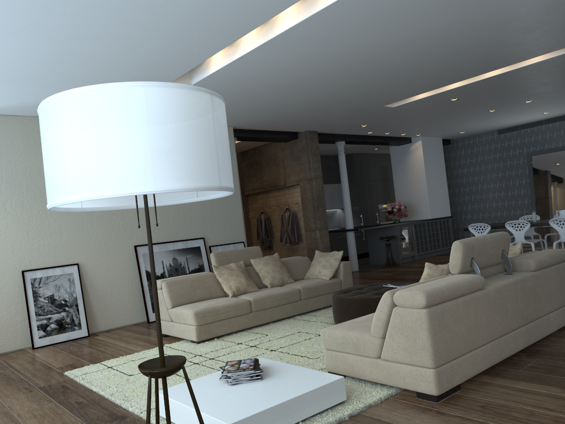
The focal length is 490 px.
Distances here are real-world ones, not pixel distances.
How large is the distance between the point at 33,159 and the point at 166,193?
5.05 metres

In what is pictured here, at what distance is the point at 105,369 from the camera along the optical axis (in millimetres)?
4680

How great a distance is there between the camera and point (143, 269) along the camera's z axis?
7200mm

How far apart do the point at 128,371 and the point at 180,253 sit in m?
3.24

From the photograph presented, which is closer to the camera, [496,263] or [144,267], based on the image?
[496,263]

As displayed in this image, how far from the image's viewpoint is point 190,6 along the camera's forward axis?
385 centimetres

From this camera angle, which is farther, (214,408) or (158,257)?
(158,257)

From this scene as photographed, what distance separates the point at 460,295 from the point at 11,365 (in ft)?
15.7

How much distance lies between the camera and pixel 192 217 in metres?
7.88

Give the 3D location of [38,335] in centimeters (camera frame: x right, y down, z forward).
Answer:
(-307, 156, 616)

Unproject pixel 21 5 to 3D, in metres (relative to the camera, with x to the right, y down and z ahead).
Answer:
(-1.89, -1.50, 3.55)

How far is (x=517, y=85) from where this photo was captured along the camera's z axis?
25.5 ft

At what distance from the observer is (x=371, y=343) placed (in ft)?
11.1

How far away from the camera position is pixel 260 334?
5452 millimetres

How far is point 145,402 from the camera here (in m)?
3.58

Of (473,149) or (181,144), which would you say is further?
(473,149)

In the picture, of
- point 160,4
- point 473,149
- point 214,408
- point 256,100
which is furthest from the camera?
point 473,149

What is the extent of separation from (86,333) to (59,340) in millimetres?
350

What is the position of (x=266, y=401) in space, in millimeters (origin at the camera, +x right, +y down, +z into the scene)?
(-96, 1116, 2880)

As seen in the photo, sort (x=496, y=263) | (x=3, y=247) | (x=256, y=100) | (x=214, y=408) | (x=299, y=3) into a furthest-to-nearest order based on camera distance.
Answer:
(x=256, y=100), (x=3, y=247), (x=299, y=3), (x=496, y=263), (x=214, y=408)

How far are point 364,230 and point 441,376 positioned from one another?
10973 mm

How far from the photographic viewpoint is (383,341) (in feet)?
10.9

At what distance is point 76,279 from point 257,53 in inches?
154
